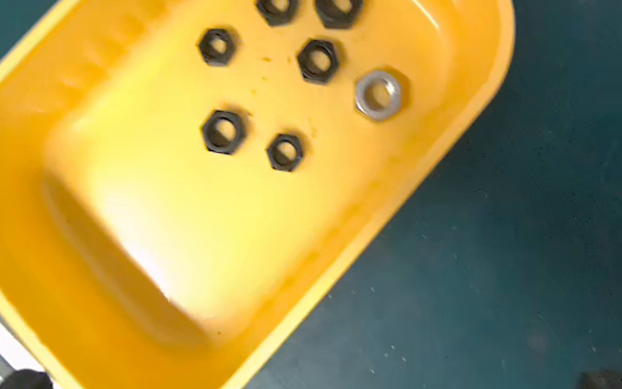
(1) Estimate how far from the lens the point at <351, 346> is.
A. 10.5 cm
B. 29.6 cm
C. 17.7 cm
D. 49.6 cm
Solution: B. 29.6 cm
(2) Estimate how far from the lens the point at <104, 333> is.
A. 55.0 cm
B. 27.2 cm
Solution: B. 27.2 cm
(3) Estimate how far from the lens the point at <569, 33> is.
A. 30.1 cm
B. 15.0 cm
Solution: A. 30.1 cm
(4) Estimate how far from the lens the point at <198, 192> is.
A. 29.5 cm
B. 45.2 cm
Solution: A. 29.5 cm
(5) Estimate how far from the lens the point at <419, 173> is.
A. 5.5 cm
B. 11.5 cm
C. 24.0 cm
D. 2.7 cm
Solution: C. 24.0 cm
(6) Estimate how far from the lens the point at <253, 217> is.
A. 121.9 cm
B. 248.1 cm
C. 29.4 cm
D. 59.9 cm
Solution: C. 29.4 cm
